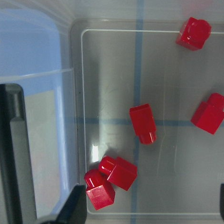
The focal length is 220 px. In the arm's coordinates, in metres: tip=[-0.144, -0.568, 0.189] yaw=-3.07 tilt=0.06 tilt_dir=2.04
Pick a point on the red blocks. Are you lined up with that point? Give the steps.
Red blocks: at (143, 121)
Spot straight below the gripper: (141, 132)
Offset right in the image: about 0.002 m
Offset up in the image: about 0.016 m
Image right, in the arm's axes = (cos(yaw), sin(yaw)) = (cos(-3.07), sin(-3.07)) = (-0.997, -0.072)
Image up, in the arm's axes = (-sin(yaw), cos(yaw)) = (0.072, -0.997)
Move = offset right * image right + offset up * image up = 0.002 * (-0.997, -0.072) + 0.016 * (0.072, -0.997) = (-0.001, -0.016) m
Goal = tip + move = (-0.144, -0.568) + (-0.001, -0.016) = (-0.145, -0.584) m
Length of the move = sqrt((-0.001)^2 + (-0.016)^2) = 0.016 m
Lined up (within 0.02 m)? 0.016 < 0.02, so yes
